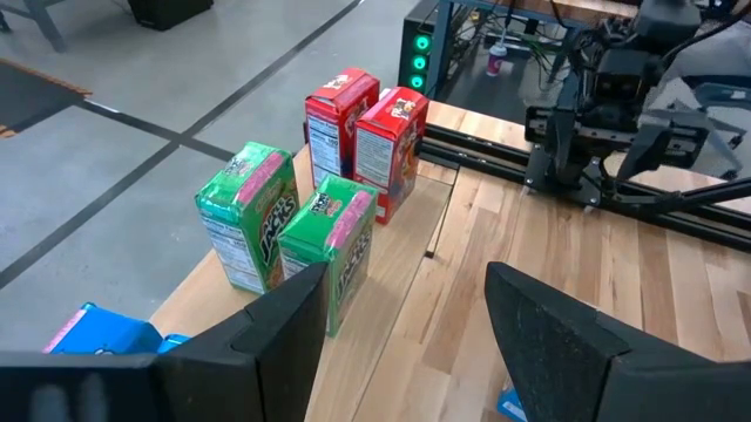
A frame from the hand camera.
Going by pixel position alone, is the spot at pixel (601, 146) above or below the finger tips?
Above
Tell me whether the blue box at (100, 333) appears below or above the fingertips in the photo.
Below
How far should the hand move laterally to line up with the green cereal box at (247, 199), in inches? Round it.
left 4
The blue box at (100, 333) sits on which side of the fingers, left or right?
left
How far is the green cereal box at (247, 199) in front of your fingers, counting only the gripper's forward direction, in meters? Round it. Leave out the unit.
0.16
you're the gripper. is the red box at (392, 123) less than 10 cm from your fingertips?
Nope
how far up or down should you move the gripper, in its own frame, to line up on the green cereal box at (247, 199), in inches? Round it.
down 1
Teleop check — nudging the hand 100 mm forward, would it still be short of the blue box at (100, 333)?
Nope
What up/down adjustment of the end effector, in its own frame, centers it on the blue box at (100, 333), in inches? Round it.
down 3
